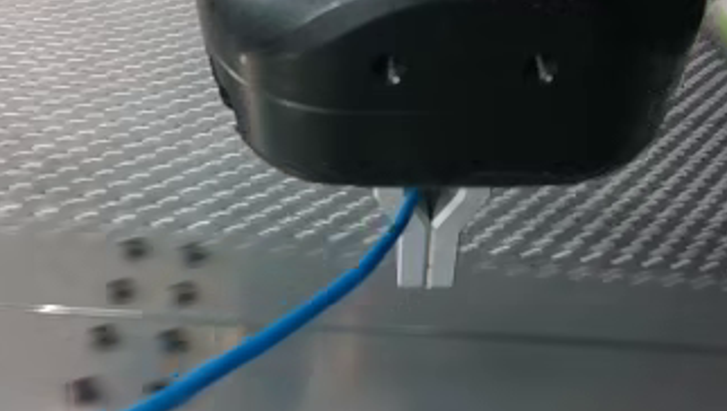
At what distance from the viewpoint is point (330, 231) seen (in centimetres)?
40.1

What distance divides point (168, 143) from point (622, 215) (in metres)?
0.304

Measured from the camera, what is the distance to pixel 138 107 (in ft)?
1.557

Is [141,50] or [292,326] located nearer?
[292,326]

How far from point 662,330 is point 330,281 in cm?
18.8

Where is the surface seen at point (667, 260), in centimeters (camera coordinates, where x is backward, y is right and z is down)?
(-43.0, 19.2, 3.5)

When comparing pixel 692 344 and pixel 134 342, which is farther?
pixel 692 344

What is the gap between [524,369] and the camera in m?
0.342

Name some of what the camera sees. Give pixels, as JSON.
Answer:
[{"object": "blue cable", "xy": [229, 360]}]

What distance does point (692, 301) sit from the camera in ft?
1.322

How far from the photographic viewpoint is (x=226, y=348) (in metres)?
0.322

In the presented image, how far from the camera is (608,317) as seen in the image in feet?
1.252

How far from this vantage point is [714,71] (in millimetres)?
683

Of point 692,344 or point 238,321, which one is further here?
point 692,344

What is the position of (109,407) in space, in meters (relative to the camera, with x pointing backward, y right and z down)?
(-0.289, -0.107, 0.085)

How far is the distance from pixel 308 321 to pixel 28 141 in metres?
0.219

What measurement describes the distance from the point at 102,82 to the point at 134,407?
11.03 inches

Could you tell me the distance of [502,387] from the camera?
33.0 centimetres
